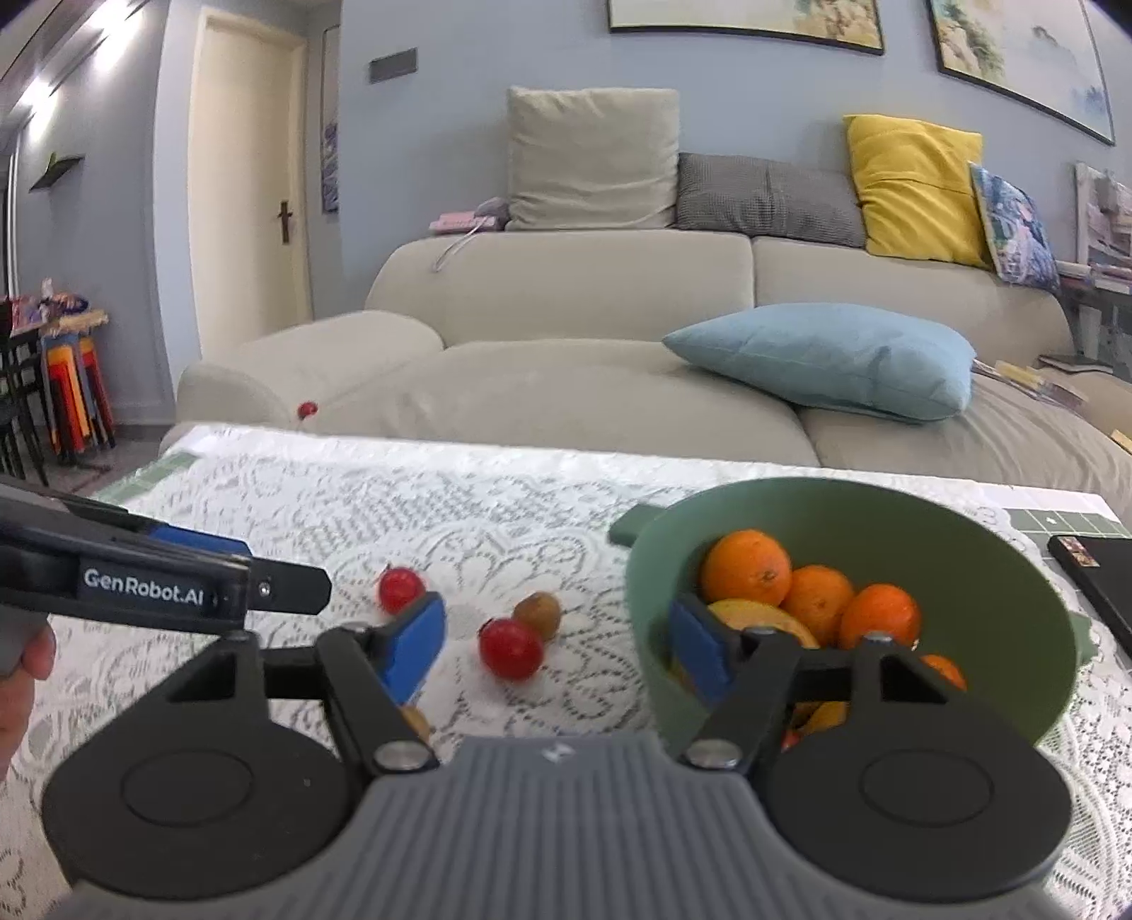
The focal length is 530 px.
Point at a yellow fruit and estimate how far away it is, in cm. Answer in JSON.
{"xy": [748, 611], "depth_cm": 20.6}
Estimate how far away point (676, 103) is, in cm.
111.8
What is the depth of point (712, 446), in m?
0.568
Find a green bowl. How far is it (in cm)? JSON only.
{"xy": [996, 618], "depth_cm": 18.4}
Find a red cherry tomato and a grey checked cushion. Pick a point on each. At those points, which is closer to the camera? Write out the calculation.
Red cherry tomato: pixel (509, 647), depth ≈ 24.6 cm
Grey checked cushion: pixel (748, 196), depth ≈ 111.0 cm
Depths: 24.6 < 111.0
Answer: red cherry tomato
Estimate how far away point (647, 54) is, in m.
1.106
